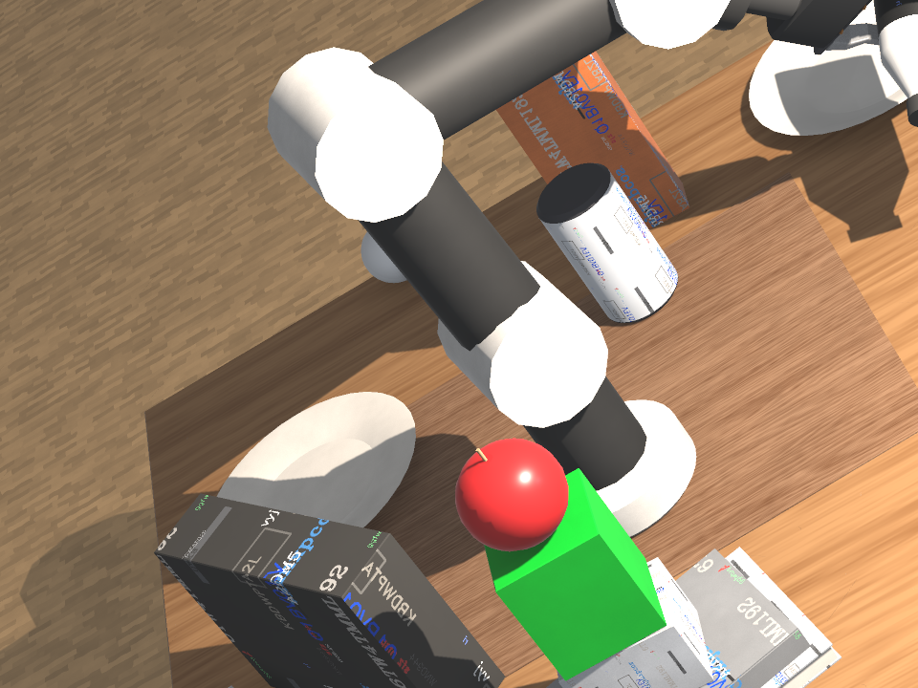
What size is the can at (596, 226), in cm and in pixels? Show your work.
Actual span ~ 13.4 cm
Endpoints: (560, 174), (655, 313)
Span in pixels = sqrt((655 - 560)**2 + (313 - 174)**2) = 168 px
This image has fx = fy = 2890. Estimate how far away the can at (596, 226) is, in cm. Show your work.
Distance from the camera = focal length * actual span / span in pixels = 2890 * 13.4 / 168 = 230.5 cm
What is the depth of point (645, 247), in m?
2.269
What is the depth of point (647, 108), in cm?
383.4
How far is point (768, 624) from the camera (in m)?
1.917
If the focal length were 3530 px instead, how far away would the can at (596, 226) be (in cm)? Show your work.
Distance from the camera = focal length * actual span / span in pixels = 3530 * 13.4 / 168 = 281.6 cm
